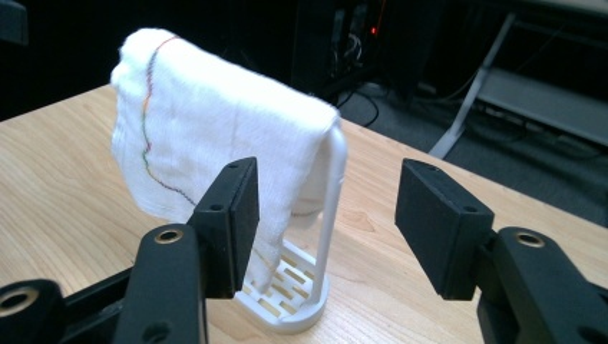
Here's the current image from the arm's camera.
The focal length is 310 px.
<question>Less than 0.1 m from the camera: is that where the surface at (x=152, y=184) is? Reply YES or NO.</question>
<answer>NO</answer>
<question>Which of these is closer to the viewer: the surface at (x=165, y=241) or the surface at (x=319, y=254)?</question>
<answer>surface at (x=165, y=241)</answer>
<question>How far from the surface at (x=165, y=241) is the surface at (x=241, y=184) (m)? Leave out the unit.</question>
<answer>0.025</answer>
